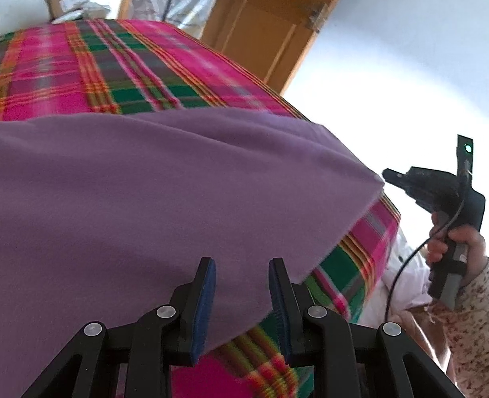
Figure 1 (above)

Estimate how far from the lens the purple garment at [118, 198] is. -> Roughly 14.1 centimetres from the viewpoint.
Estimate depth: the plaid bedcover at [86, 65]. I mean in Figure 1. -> Looks like 25.6 centimetres.
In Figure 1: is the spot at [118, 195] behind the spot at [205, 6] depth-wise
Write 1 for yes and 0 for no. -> 0
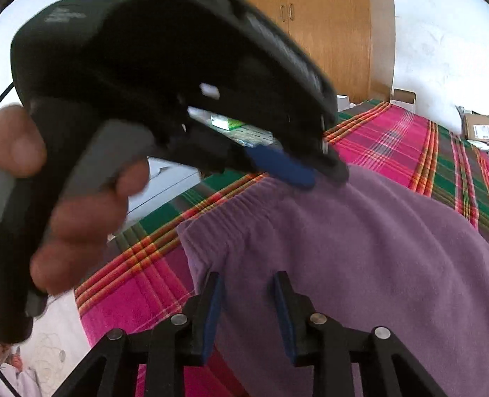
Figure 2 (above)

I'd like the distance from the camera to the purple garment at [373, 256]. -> About 11.5 centimetres.
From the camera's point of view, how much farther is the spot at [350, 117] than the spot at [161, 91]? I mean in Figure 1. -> About 107.7 centimetres.
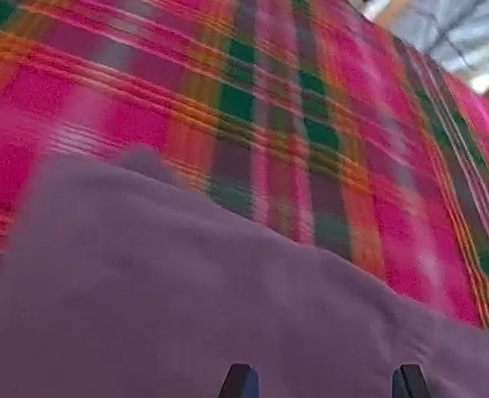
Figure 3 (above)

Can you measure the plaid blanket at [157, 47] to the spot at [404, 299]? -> Approximately 26.3 centimetres.
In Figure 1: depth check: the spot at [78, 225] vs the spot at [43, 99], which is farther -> That's the spot at [43, 99].
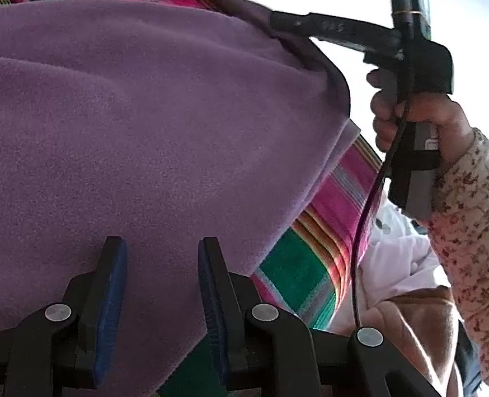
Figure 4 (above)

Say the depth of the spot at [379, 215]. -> 75.2 centimetres or so.
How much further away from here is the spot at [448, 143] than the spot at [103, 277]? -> The spot at [448, 143] is farther by 14.9 centimetres.
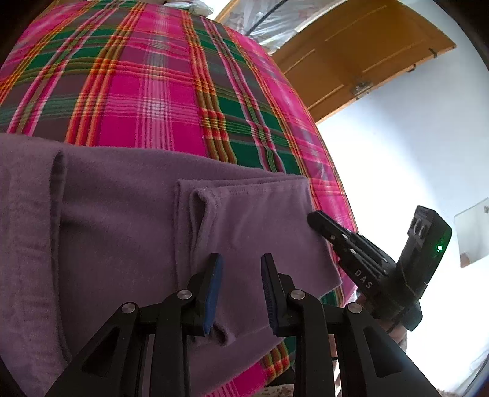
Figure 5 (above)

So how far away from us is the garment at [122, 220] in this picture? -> I'd say 9.1 centimetres.
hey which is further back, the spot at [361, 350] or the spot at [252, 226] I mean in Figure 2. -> The spot at [252, 226], by depth.
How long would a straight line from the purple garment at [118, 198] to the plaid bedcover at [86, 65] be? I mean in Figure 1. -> Estimated: 26.0 centimetres.
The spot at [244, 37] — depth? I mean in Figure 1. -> Maybe 142.5 centimetres.
